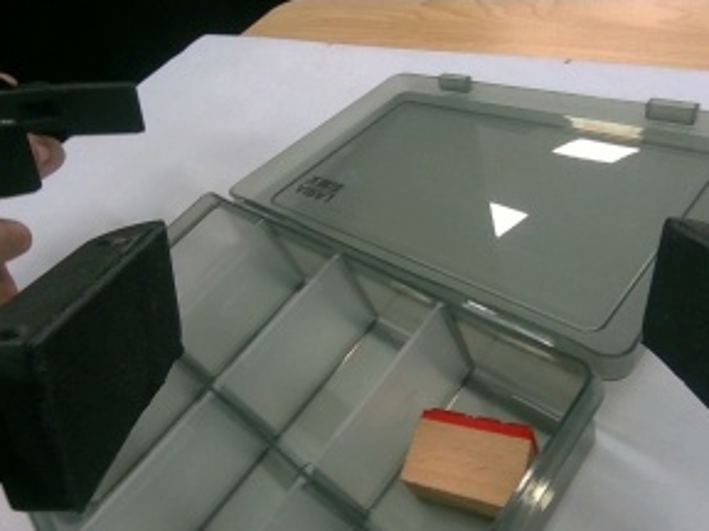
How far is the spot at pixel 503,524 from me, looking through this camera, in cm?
11.8 centimetres
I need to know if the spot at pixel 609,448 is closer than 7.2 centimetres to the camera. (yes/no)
no
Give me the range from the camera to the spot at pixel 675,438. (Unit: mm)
154 millimetres
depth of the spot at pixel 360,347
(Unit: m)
0.216 metres
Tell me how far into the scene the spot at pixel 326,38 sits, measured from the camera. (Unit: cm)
47.9 centimetres
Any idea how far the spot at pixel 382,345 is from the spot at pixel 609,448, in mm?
88 millimetres
